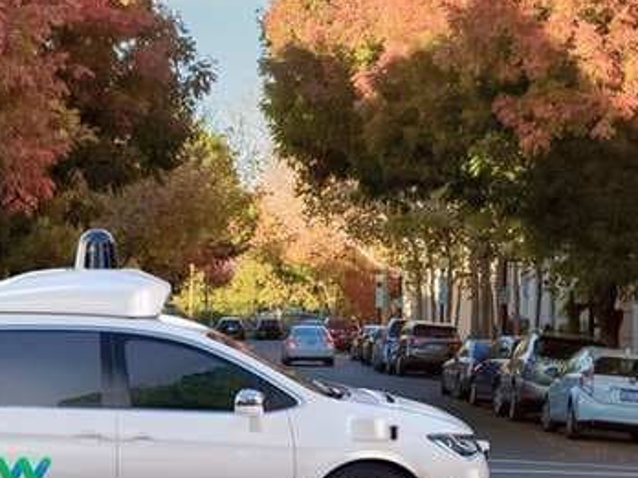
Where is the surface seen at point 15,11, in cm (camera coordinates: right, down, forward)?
(-354, -265, 2286)

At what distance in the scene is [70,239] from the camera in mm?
27714

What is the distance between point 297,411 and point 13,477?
67.7 inches

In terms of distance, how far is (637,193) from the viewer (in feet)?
107

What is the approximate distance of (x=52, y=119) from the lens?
2511 cm

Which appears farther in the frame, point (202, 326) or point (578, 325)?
point (578, 325)

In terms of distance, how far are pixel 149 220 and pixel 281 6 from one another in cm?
576

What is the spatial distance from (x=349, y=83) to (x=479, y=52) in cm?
1099

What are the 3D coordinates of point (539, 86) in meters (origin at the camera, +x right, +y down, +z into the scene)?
(3.25, -2.24, 29.08)

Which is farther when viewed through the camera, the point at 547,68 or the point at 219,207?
the point at 219,207

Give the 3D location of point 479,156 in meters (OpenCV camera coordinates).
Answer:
(2.86, -1.47, 35.29)

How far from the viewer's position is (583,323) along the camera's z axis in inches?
2913

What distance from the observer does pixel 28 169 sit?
23.1 metres

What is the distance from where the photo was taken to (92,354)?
38.1 ft

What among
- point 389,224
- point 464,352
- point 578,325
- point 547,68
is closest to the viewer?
point 547,68

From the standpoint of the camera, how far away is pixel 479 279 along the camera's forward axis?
7641 centimetres

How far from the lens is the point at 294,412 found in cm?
1173

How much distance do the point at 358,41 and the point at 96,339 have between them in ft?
92.5

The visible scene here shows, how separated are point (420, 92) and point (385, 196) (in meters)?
8.80

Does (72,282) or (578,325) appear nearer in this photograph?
(72,282)

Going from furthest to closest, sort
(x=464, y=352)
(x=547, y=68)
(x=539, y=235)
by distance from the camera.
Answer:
(x=464, y=352), (x=539, y=235), (x=547, y=68)

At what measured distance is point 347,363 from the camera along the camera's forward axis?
71.4m

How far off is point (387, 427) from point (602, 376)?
1901 centimetres
